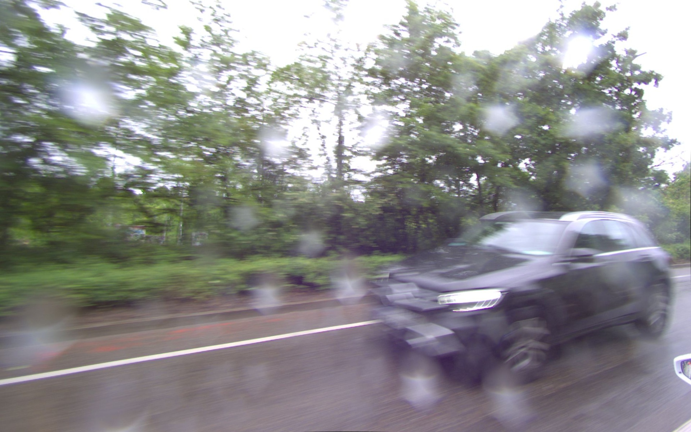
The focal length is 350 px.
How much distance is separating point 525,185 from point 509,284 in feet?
24.0

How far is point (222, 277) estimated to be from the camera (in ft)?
19.9

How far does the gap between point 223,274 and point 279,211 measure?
1.95 m

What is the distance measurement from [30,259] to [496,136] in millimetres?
9941

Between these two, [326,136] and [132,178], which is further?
[326,136]

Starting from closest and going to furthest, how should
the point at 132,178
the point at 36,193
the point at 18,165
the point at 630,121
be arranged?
the point at 18,165, the point at 36,193, the point at 132,178, the point at 630,121

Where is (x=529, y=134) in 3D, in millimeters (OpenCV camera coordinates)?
(4867, -2163, 9492)

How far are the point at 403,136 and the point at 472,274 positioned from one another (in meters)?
4.81

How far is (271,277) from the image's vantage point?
6.46 m

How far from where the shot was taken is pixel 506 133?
960 cm

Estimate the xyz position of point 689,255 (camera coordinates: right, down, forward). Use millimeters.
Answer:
(14381, 1492, 14938)

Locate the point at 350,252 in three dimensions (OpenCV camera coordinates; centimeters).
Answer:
(6, 77, 831)

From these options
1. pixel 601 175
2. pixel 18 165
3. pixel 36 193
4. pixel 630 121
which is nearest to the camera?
pixel 18 165

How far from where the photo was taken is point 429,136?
25.4 ft

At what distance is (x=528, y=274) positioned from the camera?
11.8 feet

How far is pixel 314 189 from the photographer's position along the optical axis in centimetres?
807

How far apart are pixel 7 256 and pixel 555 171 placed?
1168 cm

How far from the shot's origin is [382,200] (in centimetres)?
824

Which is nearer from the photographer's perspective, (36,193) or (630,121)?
(36,193)

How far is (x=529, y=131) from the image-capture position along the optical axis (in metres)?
9.53

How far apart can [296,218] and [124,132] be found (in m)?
3.69

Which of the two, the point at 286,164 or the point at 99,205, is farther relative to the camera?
the point at 286,164

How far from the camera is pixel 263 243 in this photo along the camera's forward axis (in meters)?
7.30
